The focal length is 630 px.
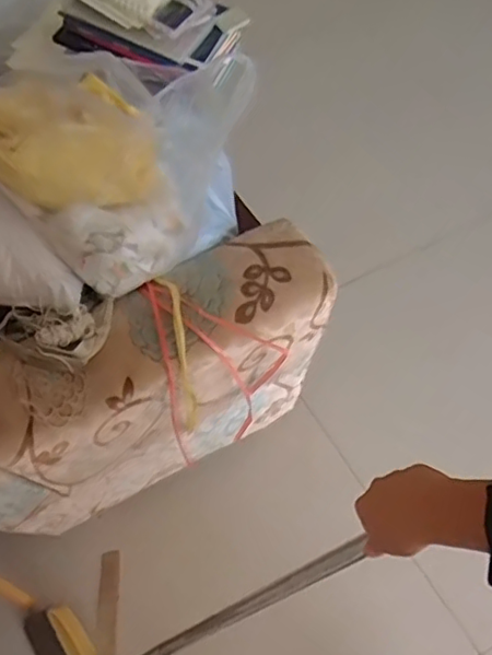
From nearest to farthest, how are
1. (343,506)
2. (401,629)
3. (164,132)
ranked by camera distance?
(164,132), (401,629), (343,506)

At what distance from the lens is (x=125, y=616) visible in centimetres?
132.8

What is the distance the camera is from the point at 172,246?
84.0 cm

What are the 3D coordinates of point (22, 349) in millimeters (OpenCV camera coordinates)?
(-276, 28, 781)

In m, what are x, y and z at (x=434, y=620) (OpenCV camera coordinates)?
(0.344, 0.534, 1.115)

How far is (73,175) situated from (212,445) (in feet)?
1.95

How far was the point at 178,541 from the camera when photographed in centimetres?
140.3

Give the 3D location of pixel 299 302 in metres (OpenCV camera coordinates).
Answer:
(0.073, -0.033, 0.875)

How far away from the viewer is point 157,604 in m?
1.36

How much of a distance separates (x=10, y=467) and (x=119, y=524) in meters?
0.66

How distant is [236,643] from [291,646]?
0.10m

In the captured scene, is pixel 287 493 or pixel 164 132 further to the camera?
pixel 287 493

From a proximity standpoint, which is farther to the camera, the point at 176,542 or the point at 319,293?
the point at 176,542

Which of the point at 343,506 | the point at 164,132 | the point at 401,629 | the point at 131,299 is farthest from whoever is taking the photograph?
the point at 343,506

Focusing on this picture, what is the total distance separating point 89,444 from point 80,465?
0.06 meters

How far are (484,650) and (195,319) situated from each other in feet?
2.63

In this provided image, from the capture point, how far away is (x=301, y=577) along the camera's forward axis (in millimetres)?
639

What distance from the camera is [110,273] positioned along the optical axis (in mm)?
790

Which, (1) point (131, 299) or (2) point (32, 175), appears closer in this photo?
(2) point (32, 175)

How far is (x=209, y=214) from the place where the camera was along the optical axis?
0.88 meters

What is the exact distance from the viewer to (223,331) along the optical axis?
0.83 metres

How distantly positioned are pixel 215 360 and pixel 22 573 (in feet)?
2.21

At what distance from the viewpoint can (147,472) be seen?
108.7 centimetres
